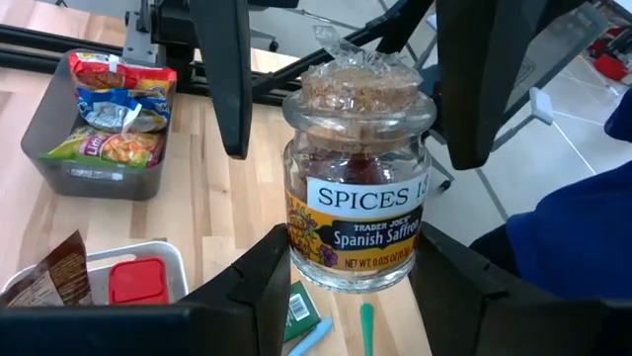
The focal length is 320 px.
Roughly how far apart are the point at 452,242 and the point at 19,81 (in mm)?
622

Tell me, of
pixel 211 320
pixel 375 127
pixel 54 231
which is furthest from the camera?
pixel 54 231

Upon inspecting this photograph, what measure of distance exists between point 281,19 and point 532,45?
1773 millimetres

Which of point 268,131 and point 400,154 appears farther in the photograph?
point 268,131

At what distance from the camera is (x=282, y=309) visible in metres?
0.088

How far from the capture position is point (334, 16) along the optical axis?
285.1 centimetres

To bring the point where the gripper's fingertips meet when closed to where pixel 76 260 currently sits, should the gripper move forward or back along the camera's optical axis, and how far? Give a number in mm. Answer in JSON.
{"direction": "forward", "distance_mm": 173}

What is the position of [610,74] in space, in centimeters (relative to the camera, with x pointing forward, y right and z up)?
(479.1, 441.3, 160.7)

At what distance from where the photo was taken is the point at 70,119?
1.240 ft

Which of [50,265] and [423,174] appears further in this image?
[50,265]

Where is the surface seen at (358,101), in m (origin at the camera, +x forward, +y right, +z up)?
(0.073, 0.009, 0.018)

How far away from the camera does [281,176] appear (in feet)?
1.787

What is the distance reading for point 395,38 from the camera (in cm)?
57.3

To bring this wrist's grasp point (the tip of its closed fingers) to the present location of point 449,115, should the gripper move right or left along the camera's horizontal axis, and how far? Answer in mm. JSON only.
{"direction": "right", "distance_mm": 29}

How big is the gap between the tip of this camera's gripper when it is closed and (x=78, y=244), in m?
0.287

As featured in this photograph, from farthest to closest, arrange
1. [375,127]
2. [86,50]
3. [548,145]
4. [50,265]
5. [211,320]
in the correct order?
[548,145] > [86,50] > [50,265] > [375,127] > [211,320]

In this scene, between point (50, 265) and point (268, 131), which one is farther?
point (268, 131)

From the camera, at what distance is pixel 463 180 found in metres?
2.234

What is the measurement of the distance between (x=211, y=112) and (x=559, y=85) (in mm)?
4977

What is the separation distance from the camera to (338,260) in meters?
0.085

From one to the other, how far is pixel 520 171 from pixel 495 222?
0.796m

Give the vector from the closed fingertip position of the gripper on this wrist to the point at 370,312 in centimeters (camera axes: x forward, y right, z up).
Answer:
(35.2, 6.5, -17.1)

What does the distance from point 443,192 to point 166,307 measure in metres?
2.209

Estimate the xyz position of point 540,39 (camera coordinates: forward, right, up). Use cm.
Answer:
(154.8, 108.5, 69.4)

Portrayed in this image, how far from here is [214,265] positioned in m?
0.417

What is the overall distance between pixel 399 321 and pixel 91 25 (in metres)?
0.723

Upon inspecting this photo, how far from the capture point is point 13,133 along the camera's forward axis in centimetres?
41.5
